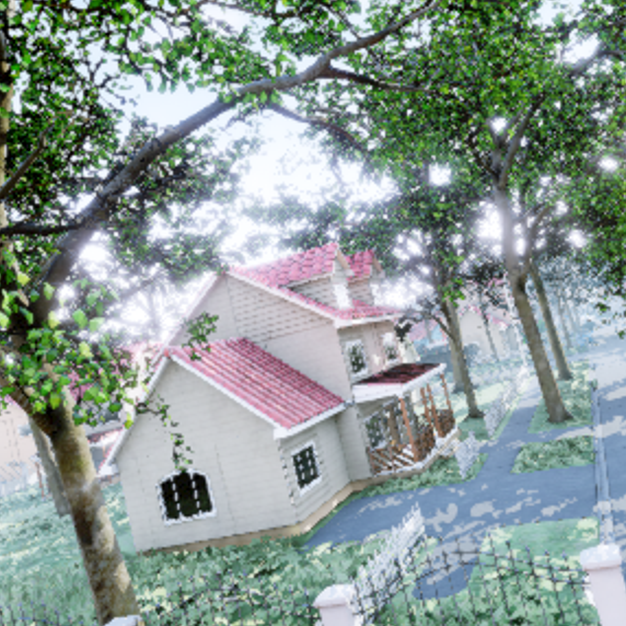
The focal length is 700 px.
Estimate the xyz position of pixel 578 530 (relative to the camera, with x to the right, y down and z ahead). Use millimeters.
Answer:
(6359, 5153, 16220)

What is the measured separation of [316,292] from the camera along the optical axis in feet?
90.0

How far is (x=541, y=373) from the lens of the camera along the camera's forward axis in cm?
3037

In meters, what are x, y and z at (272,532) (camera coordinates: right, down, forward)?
(-1.14, 6.87, 22.39)

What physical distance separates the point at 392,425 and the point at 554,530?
45.9 feet

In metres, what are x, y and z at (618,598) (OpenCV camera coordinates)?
(3.40, 3.16, 7.56)

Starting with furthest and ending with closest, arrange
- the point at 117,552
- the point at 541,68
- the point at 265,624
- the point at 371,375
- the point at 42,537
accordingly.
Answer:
the point at 42,537
the point at 371,375
the point at 265,624
the point at 541,68
the point at 117,552

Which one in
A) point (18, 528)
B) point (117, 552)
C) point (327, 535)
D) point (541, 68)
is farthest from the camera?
point (18, 528)

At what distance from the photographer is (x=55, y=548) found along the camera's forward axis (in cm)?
3135

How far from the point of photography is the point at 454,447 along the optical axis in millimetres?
29134

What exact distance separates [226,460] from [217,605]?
6259 mm

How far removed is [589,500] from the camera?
18318 millimetres

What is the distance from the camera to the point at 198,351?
79.6 ft

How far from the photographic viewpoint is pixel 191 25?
942 cm

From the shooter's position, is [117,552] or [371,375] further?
[371,375]

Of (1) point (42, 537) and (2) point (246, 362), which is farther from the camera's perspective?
(1) point (42, 537)

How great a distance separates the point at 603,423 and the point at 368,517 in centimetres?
1200

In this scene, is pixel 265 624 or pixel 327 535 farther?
pixel 327 535

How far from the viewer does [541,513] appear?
18.1m

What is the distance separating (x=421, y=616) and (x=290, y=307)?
15088 millimetres

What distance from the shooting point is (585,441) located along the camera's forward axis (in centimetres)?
2554

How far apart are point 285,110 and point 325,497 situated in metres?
15.9

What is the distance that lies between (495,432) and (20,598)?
19807 mm
